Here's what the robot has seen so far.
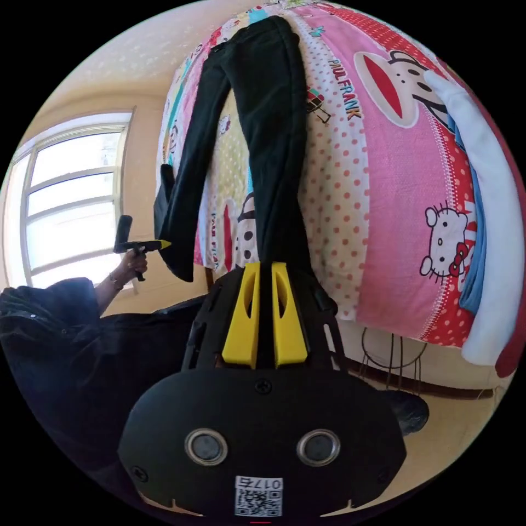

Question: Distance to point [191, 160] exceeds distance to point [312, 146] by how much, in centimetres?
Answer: ~16.7 centimetres

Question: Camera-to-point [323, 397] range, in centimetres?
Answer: ~4.1 centimetres

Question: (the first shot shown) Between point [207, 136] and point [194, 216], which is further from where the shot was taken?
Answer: point [194, 216]

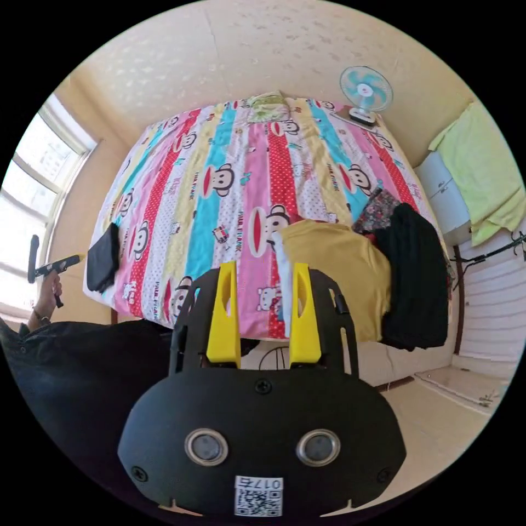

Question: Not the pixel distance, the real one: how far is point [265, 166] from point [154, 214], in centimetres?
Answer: ~57.5 centimetres

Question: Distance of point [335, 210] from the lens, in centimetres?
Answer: ~54.6 centimetres

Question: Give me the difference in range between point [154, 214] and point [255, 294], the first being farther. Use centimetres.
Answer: ~11.8 centimetres

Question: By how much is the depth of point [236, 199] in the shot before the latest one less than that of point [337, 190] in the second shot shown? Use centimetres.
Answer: 27.5 centimetres

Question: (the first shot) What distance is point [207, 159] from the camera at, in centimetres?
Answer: ~33.2 centimetres

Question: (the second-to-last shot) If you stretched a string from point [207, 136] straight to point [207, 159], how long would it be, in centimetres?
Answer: ~6.4 centimetres

